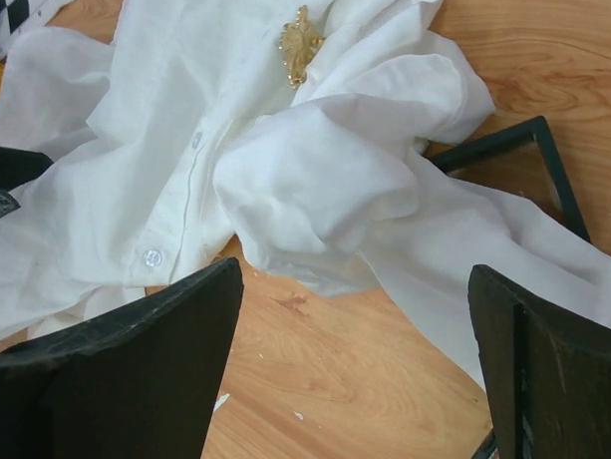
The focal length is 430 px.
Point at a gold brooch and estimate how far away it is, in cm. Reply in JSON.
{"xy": [302, 40], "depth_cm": 24.0}
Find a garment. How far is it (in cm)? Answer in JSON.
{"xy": [202, 155], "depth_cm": 27.5}
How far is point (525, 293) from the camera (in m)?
0.109
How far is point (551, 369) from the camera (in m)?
0.080
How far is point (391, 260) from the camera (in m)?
0.193
